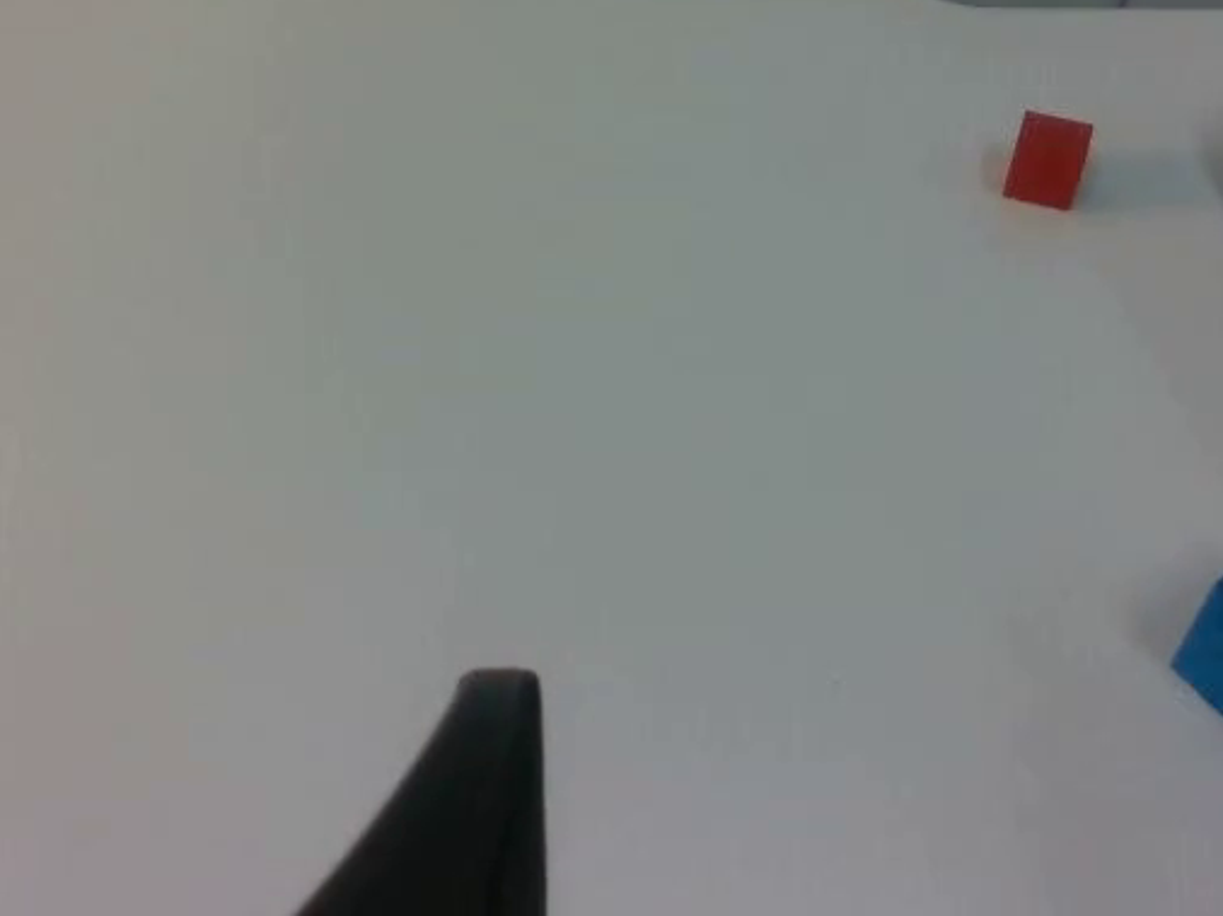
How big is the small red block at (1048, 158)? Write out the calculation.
True span ≈ 3.6 cm
Opposite edges: (1037, 204), (1058, 120)
Span in pixels = √((1058 − 1037)² + (204 − 120)²) = 87 px
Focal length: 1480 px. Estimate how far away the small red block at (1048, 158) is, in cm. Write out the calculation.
Depth = focal length × true span / span in pixels = 1480 × 3.6 / 87 = 61.2 cm
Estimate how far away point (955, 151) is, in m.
0.672
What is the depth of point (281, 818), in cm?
45.1
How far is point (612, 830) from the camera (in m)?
0.450
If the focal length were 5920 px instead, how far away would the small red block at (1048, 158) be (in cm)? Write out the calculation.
Depth = focal length × true span / span in pixels = 5920 × 3.6 / 87 = 245.0 cm
